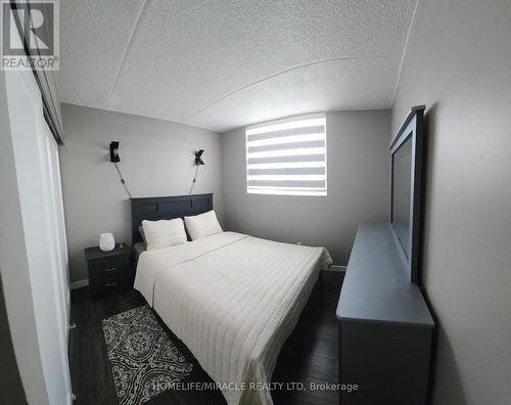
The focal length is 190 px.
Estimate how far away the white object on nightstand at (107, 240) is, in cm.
251.9
